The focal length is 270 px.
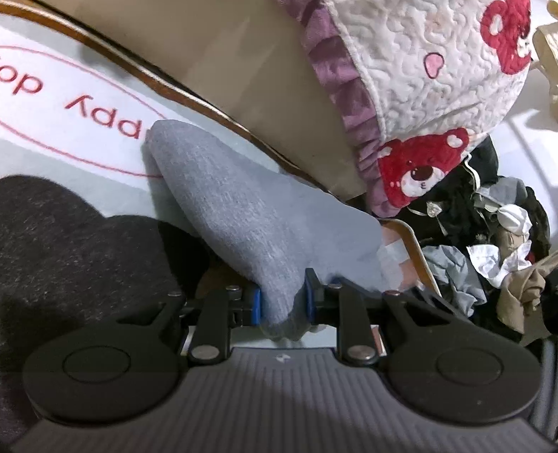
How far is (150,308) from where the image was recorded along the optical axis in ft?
0.283

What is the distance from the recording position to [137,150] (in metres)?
0.226

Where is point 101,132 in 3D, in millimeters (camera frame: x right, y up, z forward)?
(-167, 88, 198)

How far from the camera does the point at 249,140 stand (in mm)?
347

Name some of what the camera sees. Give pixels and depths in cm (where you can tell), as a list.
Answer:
- white quilt (438,65): 24.7 cm
- pale floor mat (82,111): 18.3 cm
- dark charcoal garment (64,250)

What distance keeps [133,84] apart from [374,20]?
0.267m

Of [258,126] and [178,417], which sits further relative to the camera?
[258,126]

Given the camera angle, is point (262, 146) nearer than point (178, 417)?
No

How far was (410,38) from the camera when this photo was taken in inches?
8.49

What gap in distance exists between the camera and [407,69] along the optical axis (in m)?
0.251

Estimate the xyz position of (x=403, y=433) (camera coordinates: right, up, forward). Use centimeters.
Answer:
(2.4, -4.0, 3.6)

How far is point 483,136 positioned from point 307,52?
436 mm

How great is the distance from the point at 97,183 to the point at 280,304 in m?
0.176

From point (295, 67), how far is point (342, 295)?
0.255 m

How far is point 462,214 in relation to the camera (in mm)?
615

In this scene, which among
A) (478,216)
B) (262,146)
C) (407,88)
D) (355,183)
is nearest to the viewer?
(407,88)

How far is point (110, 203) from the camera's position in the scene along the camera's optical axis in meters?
0.186

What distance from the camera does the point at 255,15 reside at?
0.196m
